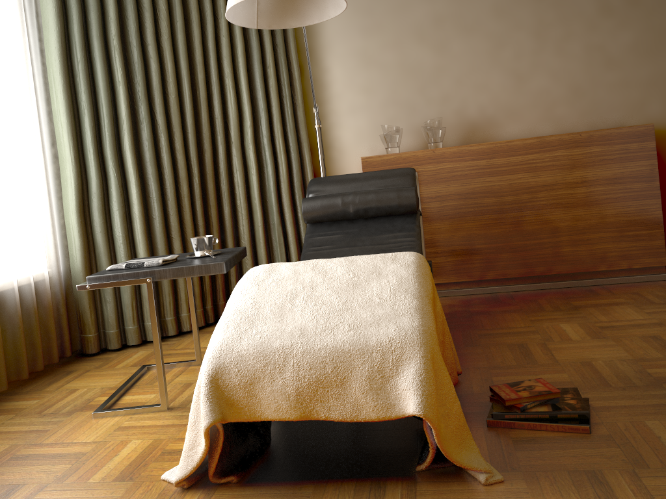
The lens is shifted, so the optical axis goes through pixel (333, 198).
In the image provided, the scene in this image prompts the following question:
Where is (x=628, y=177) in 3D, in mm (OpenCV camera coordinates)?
(1685, -119, 3274)

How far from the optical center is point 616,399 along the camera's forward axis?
1.78m

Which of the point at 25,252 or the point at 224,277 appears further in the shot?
the point at 224,277

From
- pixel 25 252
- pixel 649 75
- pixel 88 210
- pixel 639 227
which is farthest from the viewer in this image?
pixel 649 75

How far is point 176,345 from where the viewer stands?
3024mm

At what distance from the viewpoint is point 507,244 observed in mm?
3397

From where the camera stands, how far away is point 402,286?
163 centimetres

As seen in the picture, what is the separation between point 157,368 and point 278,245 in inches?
62.5

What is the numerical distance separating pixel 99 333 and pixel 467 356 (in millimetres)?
1910

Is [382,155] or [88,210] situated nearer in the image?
[88,210]

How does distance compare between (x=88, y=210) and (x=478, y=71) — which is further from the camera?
(x=478, y=71)

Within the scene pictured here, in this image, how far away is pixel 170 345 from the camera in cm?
302

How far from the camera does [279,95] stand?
3.73 m

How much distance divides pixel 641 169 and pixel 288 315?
255 centimetres

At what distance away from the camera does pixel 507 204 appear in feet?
11.1

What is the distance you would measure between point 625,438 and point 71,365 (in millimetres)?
2471

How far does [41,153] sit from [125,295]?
0.84m

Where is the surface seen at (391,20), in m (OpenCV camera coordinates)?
(0.40, -1.20, 3.88)

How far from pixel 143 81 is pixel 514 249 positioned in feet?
7.63

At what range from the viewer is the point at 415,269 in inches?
67.6

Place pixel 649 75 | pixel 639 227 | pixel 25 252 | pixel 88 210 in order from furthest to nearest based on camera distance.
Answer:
pixel 649 75, pixel 639 227, pixel 88 210, pixel 25 252

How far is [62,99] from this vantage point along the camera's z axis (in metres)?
2.92

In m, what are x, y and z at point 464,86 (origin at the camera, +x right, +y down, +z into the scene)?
(0.87, -0.74, 3.82)
